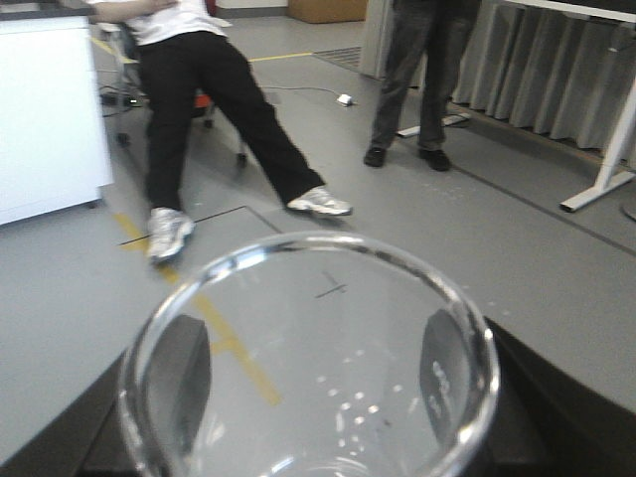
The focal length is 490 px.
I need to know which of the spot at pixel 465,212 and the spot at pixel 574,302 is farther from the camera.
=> spot at pixel 465,212
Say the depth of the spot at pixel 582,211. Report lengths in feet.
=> 7.5
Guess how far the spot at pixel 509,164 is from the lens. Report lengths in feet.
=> 8.8
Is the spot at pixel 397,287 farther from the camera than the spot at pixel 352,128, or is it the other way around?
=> spot at pixel 352,128
